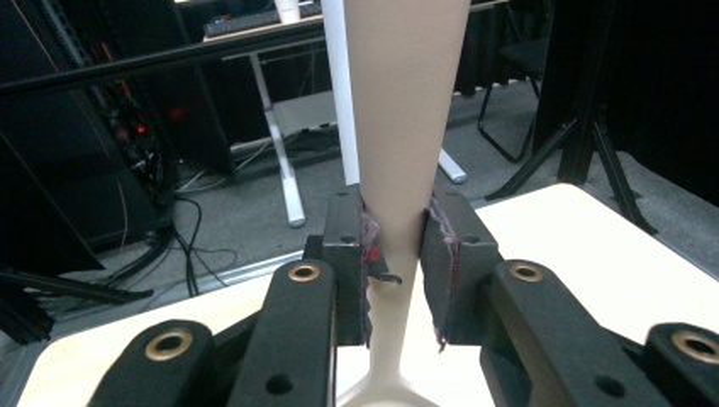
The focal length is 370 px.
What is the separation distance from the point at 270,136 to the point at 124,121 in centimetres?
77.3

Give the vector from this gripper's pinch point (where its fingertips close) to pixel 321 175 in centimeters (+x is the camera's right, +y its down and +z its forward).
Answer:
(-19.8, -14.1, 169.8)

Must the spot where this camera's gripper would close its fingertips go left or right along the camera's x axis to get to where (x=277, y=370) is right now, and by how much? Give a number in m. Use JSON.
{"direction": "left", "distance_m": 0.021}

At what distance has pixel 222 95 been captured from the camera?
6.302ft

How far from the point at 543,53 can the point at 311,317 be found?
6.771 feet

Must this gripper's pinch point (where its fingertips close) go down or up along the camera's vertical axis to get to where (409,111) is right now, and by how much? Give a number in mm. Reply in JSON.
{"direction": "up", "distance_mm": 20}

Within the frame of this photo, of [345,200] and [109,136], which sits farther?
[109,136]

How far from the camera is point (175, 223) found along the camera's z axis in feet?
5.352

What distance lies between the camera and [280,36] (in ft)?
3.077

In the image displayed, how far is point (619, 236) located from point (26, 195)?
1.357 metres

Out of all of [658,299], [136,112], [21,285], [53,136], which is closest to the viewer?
[658,299]

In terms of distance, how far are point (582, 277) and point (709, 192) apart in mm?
1242

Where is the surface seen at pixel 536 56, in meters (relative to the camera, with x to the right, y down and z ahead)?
(0.840, -0.699, 1.737)

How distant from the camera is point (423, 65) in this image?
0.217 feet

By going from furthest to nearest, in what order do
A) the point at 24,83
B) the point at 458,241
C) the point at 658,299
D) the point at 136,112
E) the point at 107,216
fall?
the point at 136,112 > the point at 107,216 > the point at 24,83 > the point at 658,299 > the point at 458,241

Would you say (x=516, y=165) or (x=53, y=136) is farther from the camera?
(x=516, y=165)

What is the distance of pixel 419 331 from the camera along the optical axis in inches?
16.62

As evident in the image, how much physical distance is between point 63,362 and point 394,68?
0.574 m

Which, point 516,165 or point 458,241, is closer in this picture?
point 458,241

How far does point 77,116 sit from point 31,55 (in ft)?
0.663

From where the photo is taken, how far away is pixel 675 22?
118.9 cm

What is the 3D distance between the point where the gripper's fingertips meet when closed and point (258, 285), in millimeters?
438

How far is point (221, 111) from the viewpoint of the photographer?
1964 millimetres

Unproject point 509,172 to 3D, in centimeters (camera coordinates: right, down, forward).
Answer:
(71.9, -15.2, 176.4)

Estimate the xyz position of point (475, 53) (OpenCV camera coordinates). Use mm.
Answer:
(743, -965, 2350)

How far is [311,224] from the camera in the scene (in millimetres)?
1521

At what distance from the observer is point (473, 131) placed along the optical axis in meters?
2.120
